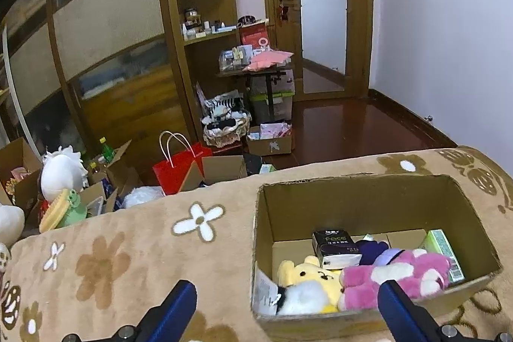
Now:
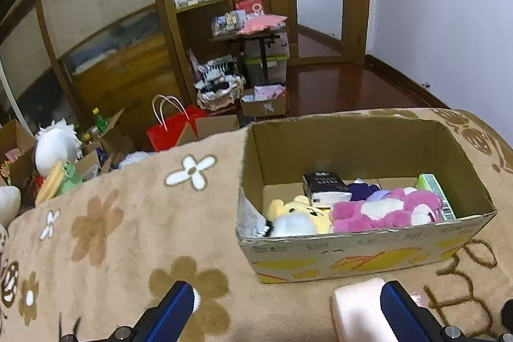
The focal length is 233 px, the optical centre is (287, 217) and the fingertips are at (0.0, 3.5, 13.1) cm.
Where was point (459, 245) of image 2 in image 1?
[465, 299]
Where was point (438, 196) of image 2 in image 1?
[446, 258]
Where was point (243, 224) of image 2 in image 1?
[257, 299]
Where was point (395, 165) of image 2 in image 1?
[404, 221]
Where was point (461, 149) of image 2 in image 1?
[470, 205]
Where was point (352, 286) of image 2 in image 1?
out of view
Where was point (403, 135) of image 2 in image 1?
[415, 193]
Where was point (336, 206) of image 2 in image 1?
[346, 271]
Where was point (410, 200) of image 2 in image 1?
[420, 265]
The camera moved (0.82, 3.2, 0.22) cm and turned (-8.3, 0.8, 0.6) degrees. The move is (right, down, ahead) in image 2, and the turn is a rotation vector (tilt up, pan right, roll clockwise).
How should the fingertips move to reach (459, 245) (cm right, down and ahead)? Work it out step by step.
In image 1: (465, 299)
Lens distortion: too large to triangulate
Depth ≈ 21.0 cm
Right of the camera ≈ 19.5 cm
Down from the camera ≈ 3.2 cm
From the fingertips = (right, down, depth) - fingertips = (19.5, 3.2, 21.0) - (0.0, 3.5, 13.1) = (19.5, -0.3, 7.9) cm
Between the fingers? no
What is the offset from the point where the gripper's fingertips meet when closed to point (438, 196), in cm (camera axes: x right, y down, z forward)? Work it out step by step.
In image 1: (446, 258)
Lens distortion: too large to triangulate
Depth ≈ 19.0 cm
Right of the camera ≈ 14.6 cm
Down from the camera ≈ -2.0 cm
From the fingertips = (right, down, depth) - fingertips = (14.6, -2.0, 19.0) - (0.0, 3.5, 13.1) = (14.6, -5.5, 5.9) cm
Between the fingers? no
